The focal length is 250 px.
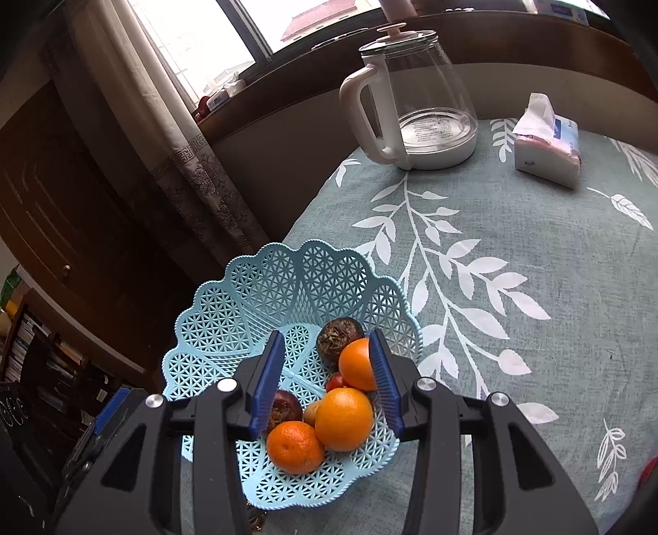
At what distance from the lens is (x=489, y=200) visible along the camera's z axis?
0.229 metres

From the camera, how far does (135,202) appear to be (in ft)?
3.427

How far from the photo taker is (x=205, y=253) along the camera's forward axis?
1273mm

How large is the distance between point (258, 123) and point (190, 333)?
2.174 ft

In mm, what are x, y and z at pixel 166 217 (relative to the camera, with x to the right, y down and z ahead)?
(-837, -281, 1109)

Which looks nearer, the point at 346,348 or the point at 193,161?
the point at 346,348

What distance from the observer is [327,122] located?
562 millimetres

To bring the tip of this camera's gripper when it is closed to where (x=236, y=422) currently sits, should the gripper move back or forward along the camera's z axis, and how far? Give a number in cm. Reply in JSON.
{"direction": "back", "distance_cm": 6.6}

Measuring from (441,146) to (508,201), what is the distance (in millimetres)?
118

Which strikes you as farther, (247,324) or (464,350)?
(247,324)

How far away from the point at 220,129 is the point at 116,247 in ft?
3.496

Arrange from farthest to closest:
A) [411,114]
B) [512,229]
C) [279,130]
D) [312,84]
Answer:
1. [279,130]
2. [312,84]
3. [411,114]
4. [512,229]

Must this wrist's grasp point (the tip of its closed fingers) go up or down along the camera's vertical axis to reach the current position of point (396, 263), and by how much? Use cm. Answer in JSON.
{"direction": "up", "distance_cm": 4.5}

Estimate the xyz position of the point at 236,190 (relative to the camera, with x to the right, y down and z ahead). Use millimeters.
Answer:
(-331, -296, 852)

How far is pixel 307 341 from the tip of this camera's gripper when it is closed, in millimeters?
98

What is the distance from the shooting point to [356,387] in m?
0.152

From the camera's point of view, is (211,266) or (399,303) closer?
(399,303)

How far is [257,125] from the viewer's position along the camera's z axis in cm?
65.1

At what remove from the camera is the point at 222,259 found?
1099mm

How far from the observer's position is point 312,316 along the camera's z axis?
0.763 feet

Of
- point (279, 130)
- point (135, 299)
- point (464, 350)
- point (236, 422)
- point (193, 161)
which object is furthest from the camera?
point (135, 299)

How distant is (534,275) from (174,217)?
1.364 m

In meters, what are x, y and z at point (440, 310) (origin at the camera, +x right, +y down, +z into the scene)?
(0.093, 0.032, 0.192)

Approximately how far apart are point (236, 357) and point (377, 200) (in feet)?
0.799

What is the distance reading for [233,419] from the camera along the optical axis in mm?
64

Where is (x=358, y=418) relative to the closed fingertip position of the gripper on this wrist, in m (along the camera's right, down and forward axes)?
(0.018, 0.050, 0.002)

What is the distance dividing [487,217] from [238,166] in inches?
33.60
